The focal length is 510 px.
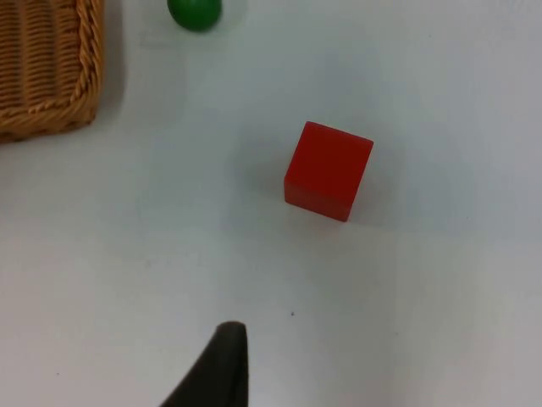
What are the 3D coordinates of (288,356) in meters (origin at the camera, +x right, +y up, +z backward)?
(0.013, -0.095, -0.356)

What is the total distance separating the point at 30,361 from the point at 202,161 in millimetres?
188

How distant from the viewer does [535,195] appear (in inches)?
15.12

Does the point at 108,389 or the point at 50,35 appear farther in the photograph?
the point at 50,35

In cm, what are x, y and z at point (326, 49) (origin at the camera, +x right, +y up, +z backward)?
(4.7, 13.9, -42.9)

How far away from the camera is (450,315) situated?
0.360 m

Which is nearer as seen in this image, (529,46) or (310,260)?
(310,260)

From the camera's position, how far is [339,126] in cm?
40.7

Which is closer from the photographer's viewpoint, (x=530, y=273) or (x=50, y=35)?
(x=530, y=273)

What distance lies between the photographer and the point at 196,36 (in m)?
0.437

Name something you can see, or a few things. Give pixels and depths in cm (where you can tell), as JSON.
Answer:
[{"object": "green ball", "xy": [196, 11]}, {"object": "red cube", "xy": [329, 170], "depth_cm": 34.4}]

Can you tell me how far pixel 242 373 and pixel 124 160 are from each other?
1.092 ft

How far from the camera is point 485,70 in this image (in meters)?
0.417

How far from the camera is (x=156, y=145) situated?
40.8cm

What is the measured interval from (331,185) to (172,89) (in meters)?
0.168

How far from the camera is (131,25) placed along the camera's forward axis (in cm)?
44.3

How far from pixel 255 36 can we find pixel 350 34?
79 millimetres

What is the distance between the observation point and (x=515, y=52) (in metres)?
0.421
